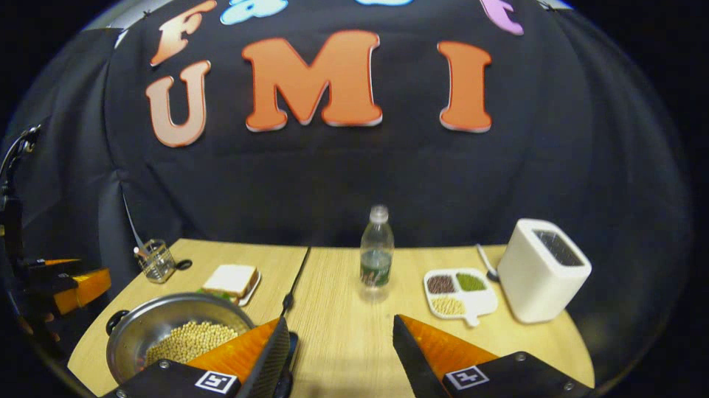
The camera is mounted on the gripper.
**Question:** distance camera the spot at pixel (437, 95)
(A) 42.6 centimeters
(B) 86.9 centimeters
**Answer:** (A)

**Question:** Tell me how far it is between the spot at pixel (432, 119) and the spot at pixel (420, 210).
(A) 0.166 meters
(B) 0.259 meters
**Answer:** (B)

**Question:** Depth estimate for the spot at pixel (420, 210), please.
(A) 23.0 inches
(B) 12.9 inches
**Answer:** (A)

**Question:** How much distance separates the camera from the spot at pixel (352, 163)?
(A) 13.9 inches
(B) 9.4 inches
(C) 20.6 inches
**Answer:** (C)

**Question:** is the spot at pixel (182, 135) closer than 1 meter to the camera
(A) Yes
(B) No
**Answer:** (A)

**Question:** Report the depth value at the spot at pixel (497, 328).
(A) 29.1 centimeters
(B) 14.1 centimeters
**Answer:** (A)

